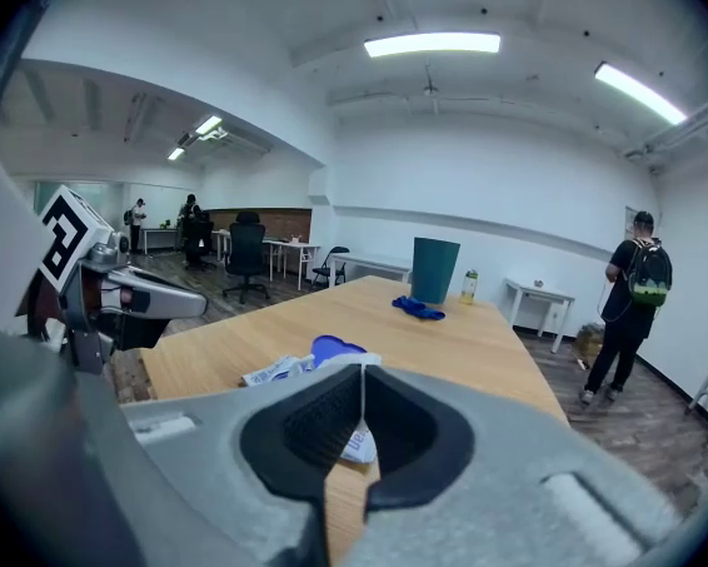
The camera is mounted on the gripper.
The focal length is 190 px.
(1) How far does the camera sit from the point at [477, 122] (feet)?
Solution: 6.0 feet
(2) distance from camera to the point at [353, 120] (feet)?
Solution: 8.5 feet
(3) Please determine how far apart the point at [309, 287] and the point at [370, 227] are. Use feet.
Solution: 4.7 feet
